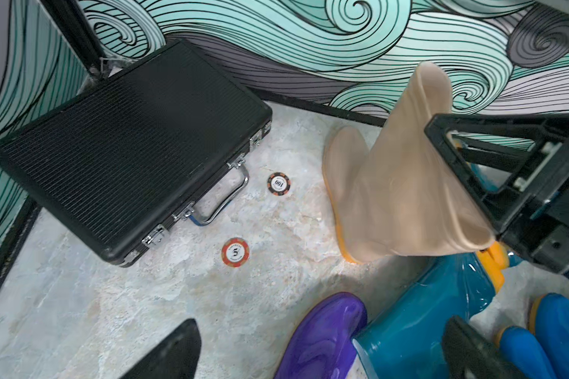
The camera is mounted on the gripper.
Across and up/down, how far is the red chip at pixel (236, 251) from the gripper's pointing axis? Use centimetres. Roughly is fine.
left 13 / down 18
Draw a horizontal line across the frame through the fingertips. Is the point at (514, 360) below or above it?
below
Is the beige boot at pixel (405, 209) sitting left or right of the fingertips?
right
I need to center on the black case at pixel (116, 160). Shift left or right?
left
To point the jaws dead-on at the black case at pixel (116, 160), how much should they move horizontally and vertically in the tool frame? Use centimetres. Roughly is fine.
left 27 / down 5
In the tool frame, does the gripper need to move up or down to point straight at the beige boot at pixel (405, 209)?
down
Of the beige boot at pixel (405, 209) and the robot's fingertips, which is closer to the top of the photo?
the beige boot at pixel (405, 209)
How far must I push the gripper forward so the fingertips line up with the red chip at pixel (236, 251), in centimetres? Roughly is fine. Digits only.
24
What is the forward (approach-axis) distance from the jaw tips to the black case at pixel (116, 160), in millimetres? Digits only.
255
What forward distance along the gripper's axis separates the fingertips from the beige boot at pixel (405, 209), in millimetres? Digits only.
153
